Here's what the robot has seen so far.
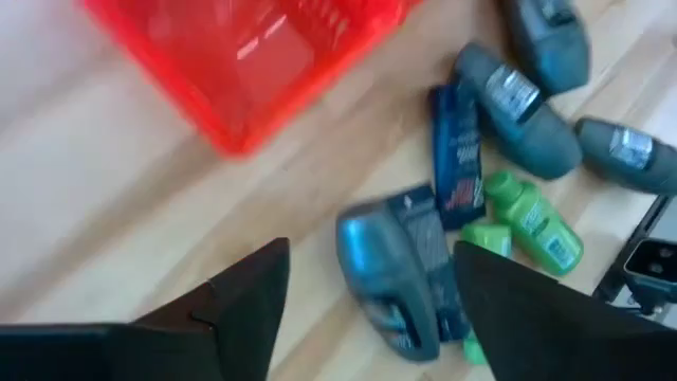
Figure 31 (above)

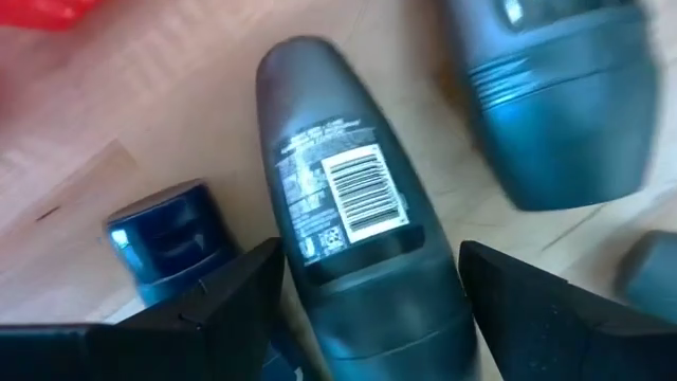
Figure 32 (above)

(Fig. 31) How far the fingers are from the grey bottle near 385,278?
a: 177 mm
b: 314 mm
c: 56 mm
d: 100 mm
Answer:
d: 100 mm
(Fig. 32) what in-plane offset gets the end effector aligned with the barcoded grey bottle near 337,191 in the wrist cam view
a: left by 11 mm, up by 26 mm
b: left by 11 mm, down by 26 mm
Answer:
a: left by 11 mm, up by 26 mm
